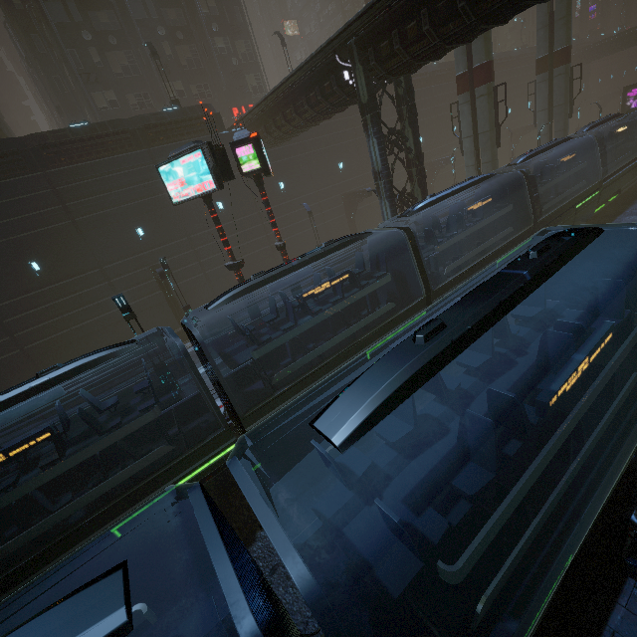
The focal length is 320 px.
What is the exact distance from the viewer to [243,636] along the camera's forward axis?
2.15 meters

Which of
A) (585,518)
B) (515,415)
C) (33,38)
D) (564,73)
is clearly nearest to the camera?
(515,415)

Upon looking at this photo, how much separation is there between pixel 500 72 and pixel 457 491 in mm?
52995

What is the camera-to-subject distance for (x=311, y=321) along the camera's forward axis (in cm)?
973

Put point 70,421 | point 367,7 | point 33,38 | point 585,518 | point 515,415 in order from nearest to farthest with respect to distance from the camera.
1. point 515,415
2. point 585,518
3. point 70,421
4. point 367,7
5. point 33,38

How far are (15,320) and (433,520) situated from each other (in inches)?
981

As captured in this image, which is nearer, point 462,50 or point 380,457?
point 380,457

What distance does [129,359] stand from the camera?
21328 mm

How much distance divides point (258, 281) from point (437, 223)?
370 inches

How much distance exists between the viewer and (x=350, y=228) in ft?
102

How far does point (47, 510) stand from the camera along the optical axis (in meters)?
8.09

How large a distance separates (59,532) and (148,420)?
329 centimetres

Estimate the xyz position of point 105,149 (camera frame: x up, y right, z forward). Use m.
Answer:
(10.80, -13.67, 20.39)

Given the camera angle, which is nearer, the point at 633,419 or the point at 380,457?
the point at 380,457

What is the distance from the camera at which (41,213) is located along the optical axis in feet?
61.6

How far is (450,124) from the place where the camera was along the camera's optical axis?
36.9 meters

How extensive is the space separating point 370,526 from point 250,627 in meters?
2.35

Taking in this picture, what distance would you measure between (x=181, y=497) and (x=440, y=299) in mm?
10935

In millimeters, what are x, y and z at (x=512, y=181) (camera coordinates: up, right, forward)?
(6640, 9393, 15453)

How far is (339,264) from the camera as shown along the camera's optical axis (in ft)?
89.1

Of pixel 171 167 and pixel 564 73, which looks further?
pixel 564 73

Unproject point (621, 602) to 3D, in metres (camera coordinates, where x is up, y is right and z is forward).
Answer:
(-4.55, 4.85, 5.10)

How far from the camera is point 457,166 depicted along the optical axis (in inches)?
1531
